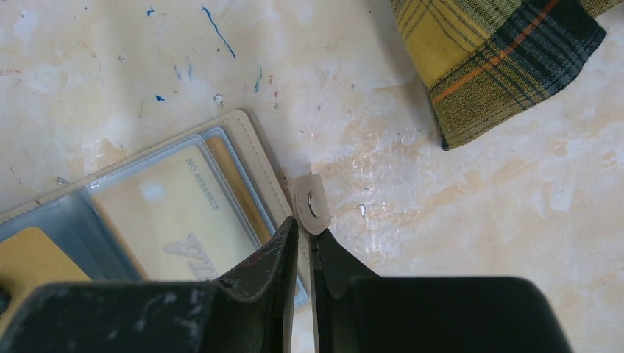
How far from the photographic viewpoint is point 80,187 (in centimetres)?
14.5

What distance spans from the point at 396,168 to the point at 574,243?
109 mm

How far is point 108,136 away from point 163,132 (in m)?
0.025

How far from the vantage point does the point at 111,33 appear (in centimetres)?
13.4

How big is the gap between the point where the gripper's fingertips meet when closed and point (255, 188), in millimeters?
27

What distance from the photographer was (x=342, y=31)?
0.459 ft

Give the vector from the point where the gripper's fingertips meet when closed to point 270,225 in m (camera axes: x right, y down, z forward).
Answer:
(-0.016, 0.002, 0.004)

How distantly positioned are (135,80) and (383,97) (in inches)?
4.36

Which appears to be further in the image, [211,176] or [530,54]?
[211,176]

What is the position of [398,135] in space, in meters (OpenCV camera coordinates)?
(0.041, -0.020, 0.151)

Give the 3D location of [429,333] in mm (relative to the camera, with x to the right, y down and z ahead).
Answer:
(11, 15, 30)

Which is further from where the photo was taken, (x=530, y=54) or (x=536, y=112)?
(x=536, y=112)

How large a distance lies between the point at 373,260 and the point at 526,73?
0.105m

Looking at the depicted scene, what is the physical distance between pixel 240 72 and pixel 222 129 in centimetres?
2.6

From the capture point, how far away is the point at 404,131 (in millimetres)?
151

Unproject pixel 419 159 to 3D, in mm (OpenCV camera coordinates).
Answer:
(52, -9, 154)

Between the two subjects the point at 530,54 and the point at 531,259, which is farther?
the point at 531,259

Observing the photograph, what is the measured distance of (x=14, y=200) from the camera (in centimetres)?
14.4

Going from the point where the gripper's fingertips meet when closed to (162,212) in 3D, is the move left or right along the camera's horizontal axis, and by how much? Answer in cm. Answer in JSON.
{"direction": "left", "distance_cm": 6.6}

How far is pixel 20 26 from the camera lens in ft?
0.429

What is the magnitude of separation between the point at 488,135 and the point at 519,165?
0.078 ft

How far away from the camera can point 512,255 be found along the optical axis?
16.8cm

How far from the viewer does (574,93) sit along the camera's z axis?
15.3cm

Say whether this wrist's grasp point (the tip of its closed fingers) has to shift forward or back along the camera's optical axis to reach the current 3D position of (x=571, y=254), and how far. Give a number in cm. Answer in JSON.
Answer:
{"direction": "forward", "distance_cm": 2.2}

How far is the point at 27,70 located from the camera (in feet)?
0.440

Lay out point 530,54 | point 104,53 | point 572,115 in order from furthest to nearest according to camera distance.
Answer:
point 572,115, point 104,53, point 530,54

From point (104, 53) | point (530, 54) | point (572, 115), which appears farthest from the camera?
point (572, 115)
